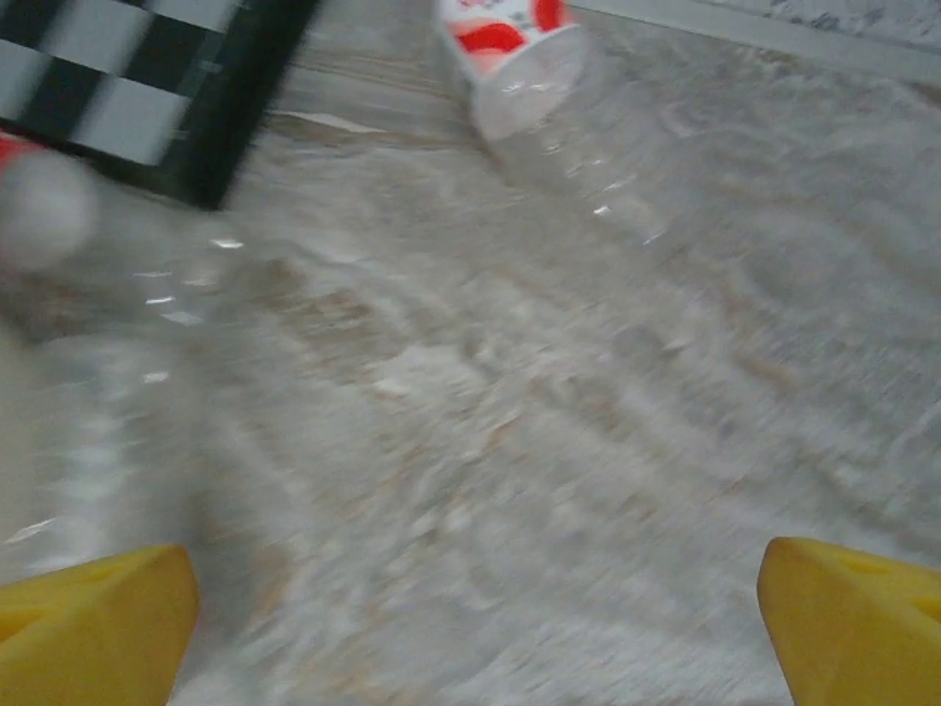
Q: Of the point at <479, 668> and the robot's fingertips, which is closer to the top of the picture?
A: The robot's fingertips
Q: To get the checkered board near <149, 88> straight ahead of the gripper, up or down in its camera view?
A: Up
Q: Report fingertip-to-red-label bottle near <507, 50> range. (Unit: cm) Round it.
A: About 24cm
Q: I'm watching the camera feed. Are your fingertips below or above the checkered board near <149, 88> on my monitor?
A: Below
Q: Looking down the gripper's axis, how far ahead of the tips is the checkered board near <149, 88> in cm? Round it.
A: About 24cm
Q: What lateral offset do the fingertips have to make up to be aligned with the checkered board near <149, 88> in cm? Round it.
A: Left: 16cm
